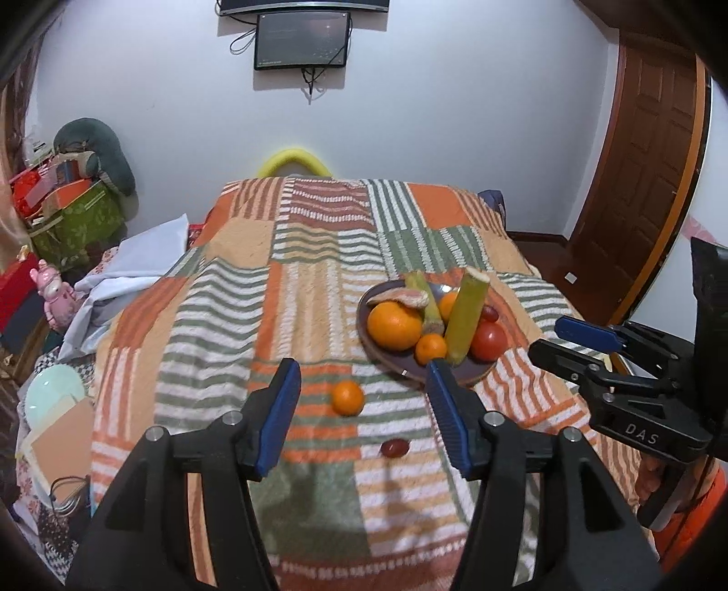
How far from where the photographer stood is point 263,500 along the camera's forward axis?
0.176m

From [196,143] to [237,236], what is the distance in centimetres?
102.5

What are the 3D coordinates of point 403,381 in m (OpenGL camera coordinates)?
(0.043, -0.100, -0.305)

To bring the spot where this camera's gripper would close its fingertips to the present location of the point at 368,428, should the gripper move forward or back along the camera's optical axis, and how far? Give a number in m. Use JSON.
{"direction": "forward", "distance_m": 0.128}

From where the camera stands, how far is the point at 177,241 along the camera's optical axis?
0.637 m

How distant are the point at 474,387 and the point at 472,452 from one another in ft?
0.854

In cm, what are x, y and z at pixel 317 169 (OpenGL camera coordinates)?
(-23.3, 60.2, -125.3)

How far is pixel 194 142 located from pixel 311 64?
0.651 m

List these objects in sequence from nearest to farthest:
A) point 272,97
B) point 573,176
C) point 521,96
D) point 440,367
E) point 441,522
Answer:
point 440,367
point 441,522
point 272,97
point 521,96
point 573,176

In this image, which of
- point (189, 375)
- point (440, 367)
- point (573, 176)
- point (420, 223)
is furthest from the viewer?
point (573, 176)

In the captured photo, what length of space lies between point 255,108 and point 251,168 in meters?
0.307

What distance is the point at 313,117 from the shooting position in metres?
1.099

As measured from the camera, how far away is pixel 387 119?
3.839 feet

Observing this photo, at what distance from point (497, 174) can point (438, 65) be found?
762 mm

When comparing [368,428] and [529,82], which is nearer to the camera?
[368,428]

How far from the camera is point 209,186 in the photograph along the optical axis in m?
1.186

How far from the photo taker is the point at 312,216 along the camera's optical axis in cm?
53.2

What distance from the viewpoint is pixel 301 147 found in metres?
1.189

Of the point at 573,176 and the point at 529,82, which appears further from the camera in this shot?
the point at 573,176

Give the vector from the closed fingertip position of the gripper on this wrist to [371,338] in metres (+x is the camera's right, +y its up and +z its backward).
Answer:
(0.007, -0.017, -0.187)

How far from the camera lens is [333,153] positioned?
4.086 ft

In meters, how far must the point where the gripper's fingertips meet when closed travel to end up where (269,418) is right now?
0.060

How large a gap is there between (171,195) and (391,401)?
1494 mm

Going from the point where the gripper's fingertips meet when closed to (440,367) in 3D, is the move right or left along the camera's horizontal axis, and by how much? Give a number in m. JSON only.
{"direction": "right", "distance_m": 0.031}

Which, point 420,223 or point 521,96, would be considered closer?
point 420,223

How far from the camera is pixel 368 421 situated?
264mm

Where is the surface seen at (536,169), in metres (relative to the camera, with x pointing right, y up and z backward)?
(1.144, 0.826, -1.483)
